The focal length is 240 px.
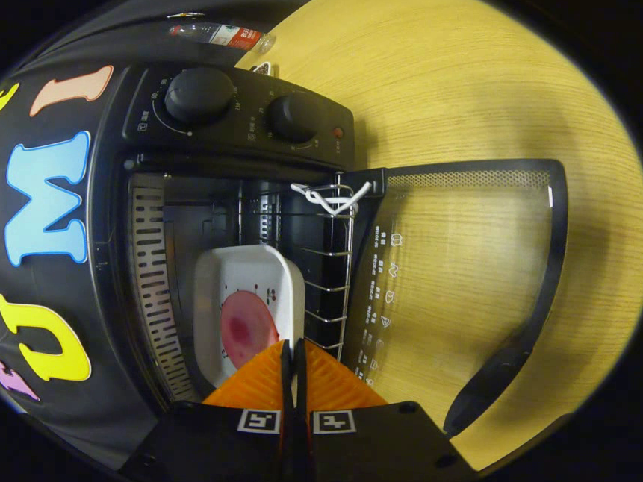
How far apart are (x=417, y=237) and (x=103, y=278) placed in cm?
19.8

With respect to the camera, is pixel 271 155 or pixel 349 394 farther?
pixel 271 155

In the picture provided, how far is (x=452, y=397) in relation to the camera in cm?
11.7

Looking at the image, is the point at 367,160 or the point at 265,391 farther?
the point at 367,160

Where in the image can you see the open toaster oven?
(233, 218)

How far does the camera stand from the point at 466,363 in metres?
0.118

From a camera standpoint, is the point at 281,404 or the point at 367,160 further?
the point at 367,160

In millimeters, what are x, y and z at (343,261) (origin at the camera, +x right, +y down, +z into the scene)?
(14, 15, 158)

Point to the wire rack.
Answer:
(331, 271)

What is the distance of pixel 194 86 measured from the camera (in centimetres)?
8.2

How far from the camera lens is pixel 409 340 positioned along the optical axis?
0.497 feet

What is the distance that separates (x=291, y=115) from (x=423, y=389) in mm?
231

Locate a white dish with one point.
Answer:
(254, 267)

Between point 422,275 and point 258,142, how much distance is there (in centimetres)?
13.9

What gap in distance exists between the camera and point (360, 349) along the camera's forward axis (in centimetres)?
18.1

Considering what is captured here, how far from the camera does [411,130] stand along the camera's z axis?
154 mm

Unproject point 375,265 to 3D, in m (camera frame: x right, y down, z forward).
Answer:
(0.041, 0.021, 0.177)

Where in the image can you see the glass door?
(466, 271)

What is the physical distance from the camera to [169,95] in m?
0.077

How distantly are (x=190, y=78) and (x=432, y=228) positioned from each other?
0.175 m

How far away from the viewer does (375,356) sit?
17.0cm

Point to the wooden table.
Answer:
[449, 69]
